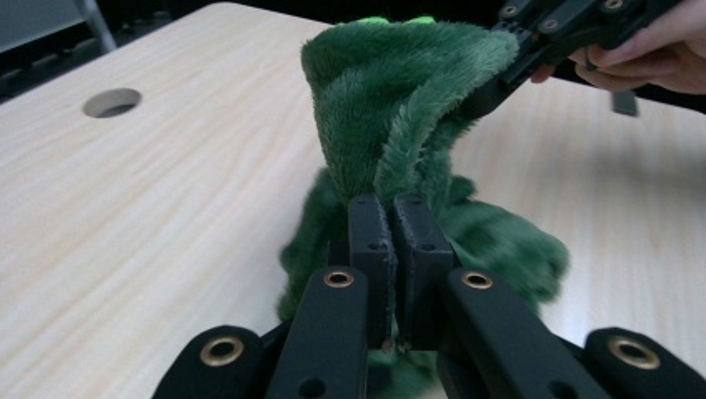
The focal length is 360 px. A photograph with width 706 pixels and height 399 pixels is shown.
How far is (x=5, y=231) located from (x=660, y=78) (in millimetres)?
407

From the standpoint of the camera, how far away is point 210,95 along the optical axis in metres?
0.34

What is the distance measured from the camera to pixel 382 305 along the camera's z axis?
80 mm

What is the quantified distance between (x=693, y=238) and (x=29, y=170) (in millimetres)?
482

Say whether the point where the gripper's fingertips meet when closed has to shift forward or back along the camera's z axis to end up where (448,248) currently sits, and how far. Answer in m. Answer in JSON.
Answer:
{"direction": "back", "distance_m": 0.035}

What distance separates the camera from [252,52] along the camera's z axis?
405 mm

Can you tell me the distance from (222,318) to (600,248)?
0.24 m

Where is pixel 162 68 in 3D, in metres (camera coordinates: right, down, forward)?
(-0.201, -0.138, 0.378)

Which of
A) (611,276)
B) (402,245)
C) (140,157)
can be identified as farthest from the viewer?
(140,157)

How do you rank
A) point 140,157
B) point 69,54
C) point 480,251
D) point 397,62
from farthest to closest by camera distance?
point 69,54 > point 140,157 > point 480,251 > point 397,62

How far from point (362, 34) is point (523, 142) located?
23.5 centimetres

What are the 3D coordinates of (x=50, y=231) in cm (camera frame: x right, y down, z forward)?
(-19.8, 2.1, 23.5)

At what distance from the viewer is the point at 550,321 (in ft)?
0.66

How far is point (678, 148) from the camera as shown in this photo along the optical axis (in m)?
0.31

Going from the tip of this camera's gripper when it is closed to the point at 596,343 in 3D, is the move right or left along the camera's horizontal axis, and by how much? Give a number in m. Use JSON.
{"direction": "right", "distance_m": 0.029}

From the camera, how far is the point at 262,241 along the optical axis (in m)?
0.23

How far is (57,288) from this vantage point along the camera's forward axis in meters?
0.21

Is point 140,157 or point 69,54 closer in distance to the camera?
point 140,157

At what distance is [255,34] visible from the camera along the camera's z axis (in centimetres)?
43.4

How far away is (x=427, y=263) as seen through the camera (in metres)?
0.08

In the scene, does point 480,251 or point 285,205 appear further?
point 285,205

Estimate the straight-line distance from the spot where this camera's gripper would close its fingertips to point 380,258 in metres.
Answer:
0.04

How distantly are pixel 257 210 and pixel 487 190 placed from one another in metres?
0.17

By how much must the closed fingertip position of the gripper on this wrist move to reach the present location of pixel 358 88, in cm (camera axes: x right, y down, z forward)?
(-0.8, -4.7, 1.4)

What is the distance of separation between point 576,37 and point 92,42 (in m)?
2.24

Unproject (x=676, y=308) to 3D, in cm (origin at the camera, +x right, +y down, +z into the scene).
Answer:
(18.9, 6.4, 21.0)

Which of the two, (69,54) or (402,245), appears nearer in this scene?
(402,245)
